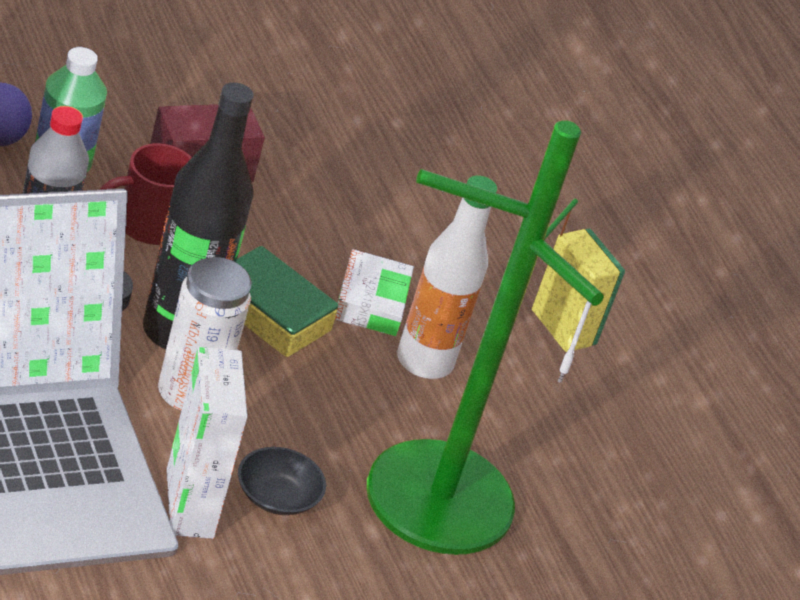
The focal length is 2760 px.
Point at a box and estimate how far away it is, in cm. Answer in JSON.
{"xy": [206, 442], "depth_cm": 246.3}
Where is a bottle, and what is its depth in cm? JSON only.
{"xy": [447, 291], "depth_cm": 270.8}
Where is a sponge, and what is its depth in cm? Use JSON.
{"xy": [567, 302], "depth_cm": 256.6}
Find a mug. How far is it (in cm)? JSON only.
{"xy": [149, 189], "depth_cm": 279.3}
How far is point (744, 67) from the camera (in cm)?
333.7
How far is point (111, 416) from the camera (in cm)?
262.0
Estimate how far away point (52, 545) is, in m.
2.480
